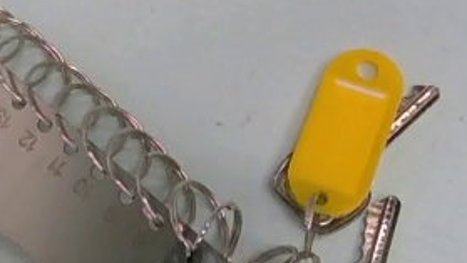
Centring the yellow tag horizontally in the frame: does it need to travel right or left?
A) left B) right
A
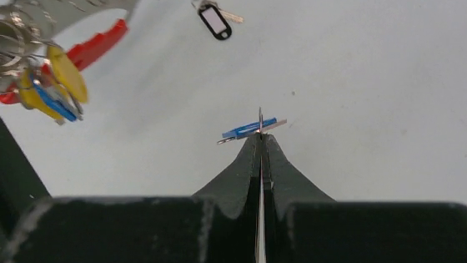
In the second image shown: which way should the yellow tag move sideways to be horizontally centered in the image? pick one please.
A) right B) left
A
